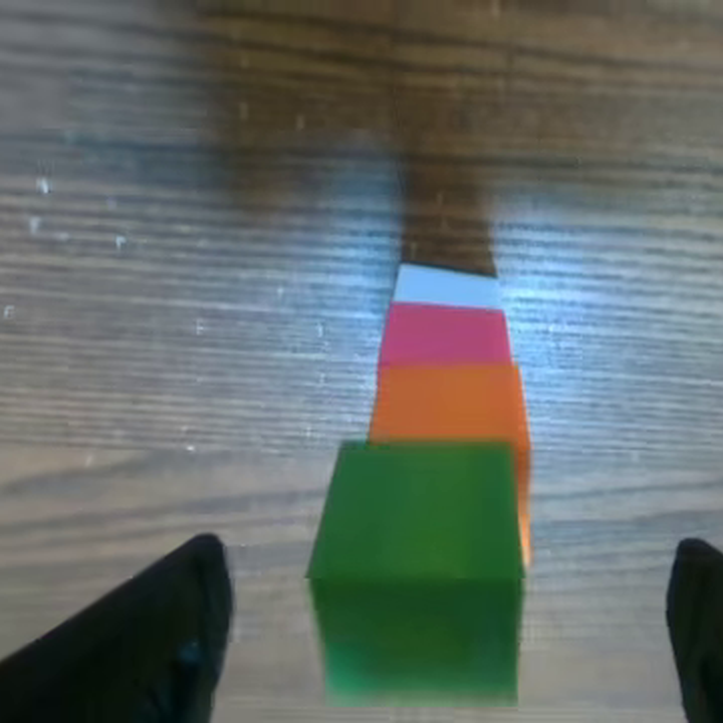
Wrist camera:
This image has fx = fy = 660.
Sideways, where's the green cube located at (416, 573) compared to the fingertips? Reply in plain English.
It's 0.004 metres to the left.
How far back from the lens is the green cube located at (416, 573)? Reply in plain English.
Roughly 0.080 metres from the viewpoint.
